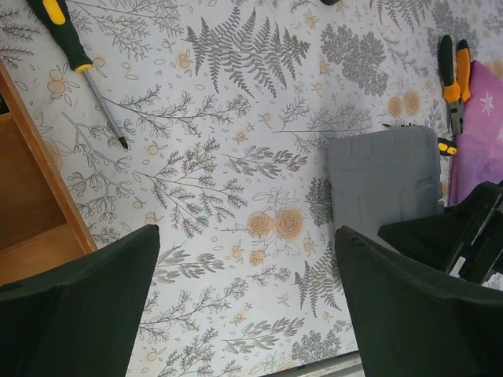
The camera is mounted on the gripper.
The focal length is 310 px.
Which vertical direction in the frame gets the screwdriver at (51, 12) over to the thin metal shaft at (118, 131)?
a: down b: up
a
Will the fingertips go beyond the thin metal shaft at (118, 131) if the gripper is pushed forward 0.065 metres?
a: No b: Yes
a
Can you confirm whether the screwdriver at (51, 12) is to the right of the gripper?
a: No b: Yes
a
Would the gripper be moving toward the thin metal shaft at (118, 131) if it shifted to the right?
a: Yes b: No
b
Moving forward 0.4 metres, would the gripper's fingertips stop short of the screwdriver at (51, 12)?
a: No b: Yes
a
